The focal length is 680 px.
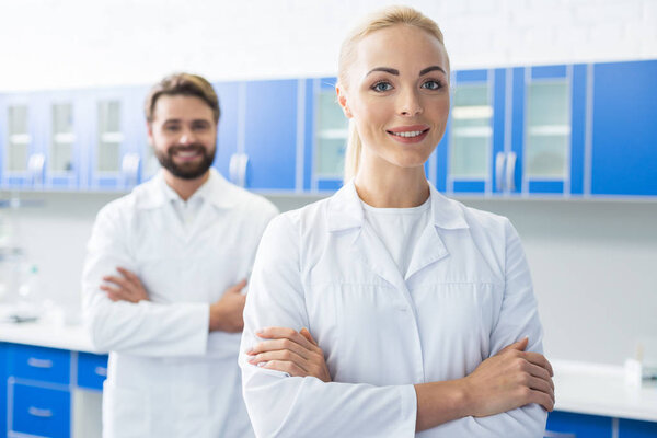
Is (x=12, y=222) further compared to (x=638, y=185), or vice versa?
(x=12, y=222)

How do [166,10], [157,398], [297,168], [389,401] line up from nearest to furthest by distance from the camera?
1. [389,401]
2. [157,398]
3. [297,168]
4. [166,10]

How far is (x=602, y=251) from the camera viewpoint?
331cm

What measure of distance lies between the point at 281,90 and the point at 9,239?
253cm

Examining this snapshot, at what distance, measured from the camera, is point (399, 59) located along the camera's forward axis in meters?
1.33

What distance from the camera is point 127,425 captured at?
7.28 ft

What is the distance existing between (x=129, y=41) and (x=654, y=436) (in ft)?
12.0

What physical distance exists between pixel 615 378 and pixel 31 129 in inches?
139

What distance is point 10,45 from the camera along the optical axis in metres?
4.77

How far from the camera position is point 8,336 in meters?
3.81

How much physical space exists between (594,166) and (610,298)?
2.51 feet

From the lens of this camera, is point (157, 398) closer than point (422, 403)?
No

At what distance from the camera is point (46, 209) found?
467 cm

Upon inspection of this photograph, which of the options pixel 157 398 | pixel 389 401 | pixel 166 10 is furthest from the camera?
pixel 166 10

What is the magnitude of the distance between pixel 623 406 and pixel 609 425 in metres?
0.11

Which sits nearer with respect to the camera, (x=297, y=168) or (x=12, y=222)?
(x=297, y=168)

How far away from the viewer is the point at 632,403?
2.63 meters

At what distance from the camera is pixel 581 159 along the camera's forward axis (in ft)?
9.57

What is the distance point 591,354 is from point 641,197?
89 centimetres

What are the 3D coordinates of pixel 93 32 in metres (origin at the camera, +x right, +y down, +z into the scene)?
(-1.54, -1.23, 4.49)

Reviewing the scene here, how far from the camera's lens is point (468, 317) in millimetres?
1342

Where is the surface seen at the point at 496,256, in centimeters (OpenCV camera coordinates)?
(35, 8, 142)

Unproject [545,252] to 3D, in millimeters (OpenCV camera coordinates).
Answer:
(1088, 167, 3418)
